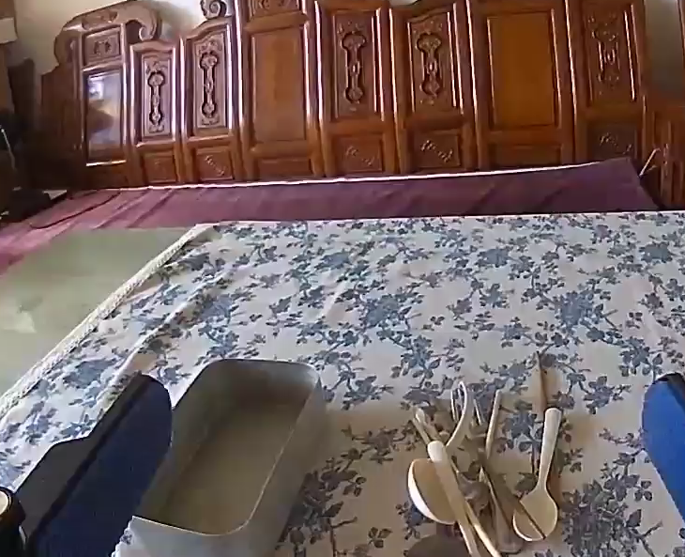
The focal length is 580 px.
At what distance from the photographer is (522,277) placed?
721mm

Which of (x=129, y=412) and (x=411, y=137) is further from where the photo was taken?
(x=411, y=137)

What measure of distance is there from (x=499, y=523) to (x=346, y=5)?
147.4 cm

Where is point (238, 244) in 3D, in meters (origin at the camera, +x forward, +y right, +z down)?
(0.969, -0.176, -0.055)

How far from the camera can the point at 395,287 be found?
0.75 m

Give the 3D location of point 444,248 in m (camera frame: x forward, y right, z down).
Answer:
(0.835, 0.148, -0.043)

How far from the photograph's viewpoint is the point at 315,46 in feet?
5.16

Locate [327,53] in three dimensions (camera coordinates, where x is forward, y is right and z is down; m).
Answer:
(1.567, -0.051, -0.640)

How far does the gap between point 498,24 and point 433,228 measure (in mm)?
810

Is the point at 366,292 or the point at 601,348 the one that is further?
the point at 366,292

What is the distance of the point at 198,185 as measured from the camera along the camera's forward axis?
1763mm

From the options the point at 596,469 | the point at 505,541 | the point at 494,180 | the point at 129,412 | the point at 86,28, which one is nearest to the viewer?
the point at 129,412

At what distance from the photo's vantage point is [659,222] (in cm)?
78.7

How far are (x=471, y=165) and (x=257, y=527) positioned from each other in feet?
4.23

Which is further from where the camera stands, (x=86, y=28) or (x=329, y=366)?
(x=86, y=28)

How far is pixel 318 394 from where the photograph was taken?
1.649ft

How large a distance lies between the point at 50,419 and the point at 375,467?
1.239 ft

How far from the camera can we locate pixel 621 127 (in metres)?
1.34

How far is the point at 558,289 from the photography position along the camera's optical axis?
2.212ft

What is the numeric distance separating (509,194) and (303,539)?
1054 millimetres

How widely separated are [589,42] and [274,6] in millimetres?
917

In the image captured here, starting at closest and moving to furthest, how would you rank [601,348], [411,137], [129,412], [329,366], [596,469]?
[129,412]
[596,469]
[601,348]
[329,366]
[411,137]

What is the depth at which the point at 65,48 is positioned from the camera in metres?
1.89
